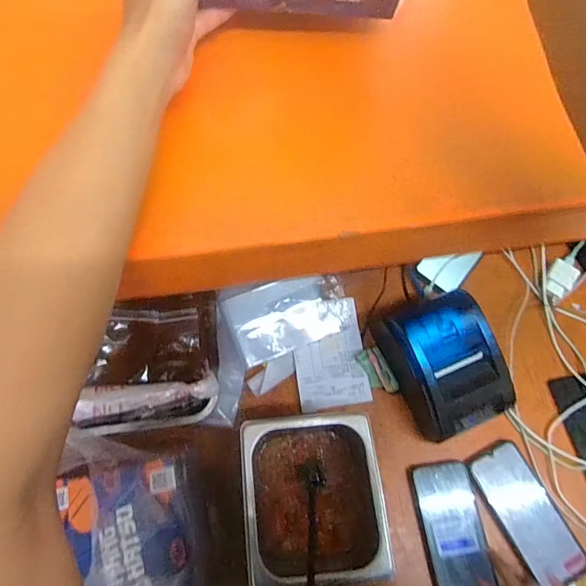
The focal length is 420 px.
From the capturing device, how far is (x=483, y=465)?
62.5 centimetres

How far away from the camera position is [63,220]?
0.196m

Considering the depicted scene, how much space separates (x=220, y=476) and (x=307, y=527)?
5.57 inches

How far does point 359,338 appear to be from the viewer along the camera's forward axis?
65.7 cm

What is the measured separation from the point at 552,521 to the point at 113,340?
25.09 inches

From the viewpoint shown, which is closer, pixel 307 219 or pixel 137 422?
pixel 307 219

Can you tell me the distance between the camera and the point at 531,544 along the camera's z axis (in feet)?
1.967

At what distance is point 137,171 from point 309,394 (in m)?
0.472

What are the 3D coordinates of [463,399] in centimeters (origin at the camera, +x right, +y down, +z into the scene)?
(23.0, 14.4, 59.8)

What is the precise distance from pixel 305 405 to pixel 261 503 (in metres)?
0.143

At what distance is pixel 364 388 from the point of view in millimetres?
644

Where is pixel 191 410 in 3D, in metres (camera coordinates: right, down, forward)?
(-0.140, 0.161, 0.586)

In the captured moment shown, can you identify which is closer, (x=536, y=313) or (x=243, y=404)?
(x=243, y=404)

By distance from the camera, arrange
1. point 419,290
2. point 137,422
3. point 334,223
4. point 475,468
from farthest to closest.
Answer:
point 419,290 > point 475,468 > point 137,422 > point 334,223

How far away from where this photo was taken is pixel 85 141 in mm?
206

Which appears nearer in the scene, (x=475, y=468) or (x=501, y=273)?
(x=475, y=468)

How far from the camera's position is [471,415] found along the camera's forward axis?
608mm

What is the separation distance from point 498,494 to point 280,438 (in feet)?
1.019

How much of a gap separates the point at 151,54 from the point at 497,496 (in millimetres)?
669

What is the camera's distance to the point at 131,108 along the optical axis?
0.226 m

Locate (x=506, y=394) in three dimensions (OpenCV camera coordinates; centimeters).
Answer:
(29.5, 14.0, 61.6)

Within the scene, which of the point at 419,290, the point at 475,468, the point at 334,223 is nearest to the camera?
the point at 334,223

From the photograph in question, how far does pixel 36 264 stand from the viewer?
185 millimetres
